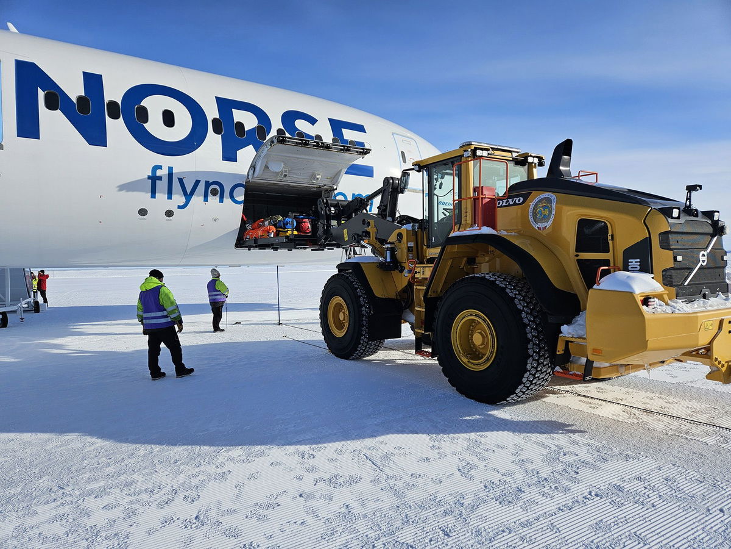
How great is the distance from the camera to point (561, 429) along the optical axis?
4.03 metres

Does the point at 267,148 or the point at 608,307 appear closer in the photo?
the point at 608,307

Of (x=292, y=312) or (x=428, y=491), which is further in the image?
(x=292, y=312)

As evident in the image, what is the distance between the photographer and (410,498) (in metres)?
2.91

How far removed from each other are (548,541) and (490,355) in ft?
7.16

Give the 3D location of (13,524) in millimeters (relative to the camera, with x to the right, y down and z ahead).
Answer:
(-1911, 1355, 2684)

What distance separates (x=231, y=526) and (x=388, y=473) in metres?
1.07

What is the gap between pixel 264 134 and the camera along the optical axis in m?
9.89

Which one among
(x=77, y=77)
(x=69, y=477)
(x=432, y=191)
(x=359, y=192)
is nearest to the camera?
(x=69, y=477)

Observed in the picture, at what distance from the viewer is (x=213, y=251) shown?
33.7 feet

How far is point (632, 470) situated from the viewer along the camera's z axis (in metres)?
3.23

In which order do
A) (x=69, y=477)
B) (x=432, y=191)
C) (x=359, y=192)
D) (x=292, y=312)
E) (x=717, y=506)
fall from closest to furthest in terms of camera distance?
(x=717, y=506) → (x=69, y=477) → (x=432, y=191) → (x=359, y=192) → (x=292, y=312)

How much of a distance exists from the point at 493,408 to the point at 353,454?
161cm

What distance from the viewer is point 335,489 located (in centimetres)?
303

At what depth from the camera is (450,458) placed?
11.4 feet

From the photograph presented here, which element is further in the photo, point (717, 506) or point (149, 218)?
point (149, 218)

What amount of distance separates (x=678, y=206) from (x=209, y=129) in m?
7.76

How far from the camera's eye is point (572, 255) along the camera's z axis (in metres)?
4.32

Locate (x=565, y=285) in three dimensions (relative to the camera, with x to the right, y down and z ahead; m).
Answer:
(1.77, 0.10, 4.38)

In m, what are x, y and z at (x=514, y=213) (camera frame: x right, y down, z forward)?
(1.46, -0.60, 4.84)

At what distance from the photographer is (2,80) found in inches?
289

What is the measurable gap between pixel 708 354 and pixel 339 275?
4.49m

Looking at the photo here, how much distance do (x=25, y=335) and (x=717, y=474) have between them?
11480 millimetres
